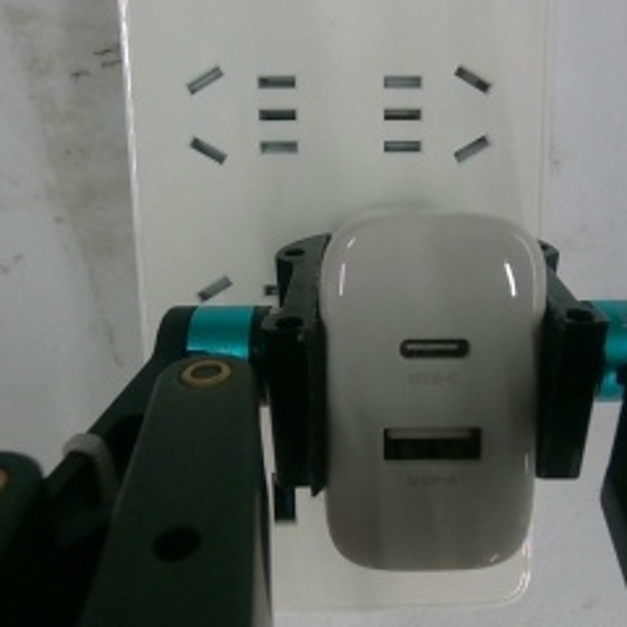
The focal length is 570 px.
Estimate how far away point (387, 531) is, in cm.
9.5
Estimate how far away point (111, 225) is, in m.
0.14
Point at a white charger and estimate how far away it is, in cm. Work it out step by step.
Position in the image: (432, 278)
Endpoints: (433, 215), (433, 568)
Apparent size = 568 - 215 = 353 px
Actual size: about 5.9 cm
Distance = focal length * actual size / apparent size = 570 * 5.9 / 353 = 9.5 cm
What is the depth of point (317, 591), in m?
0.13
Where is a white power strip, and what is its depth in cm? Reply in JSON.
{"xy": [322, 111], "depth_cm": 11.1}
